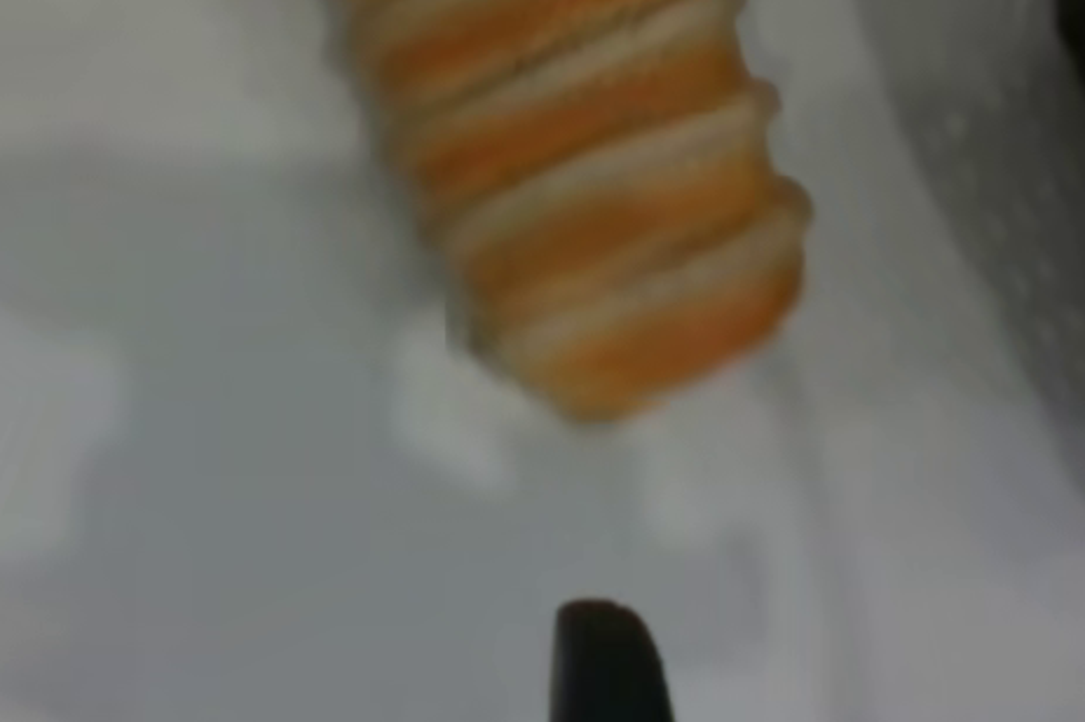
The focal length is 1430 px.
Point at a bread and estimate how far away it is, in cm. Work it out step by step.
Location: (575, 116)
Edges: (385, 131), (734, 21)
Size in the image = √((734 - 385)² + (131 - 21)²) = 366 px
True size ≈ 5.9 cm
Distance = focal length × true size / size in the image = 1430 × 5.9 / 366 = 23.1 cm
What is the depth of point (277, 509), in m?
0.264
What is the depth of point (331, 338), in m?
0.264
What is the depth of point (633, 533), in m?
0.271
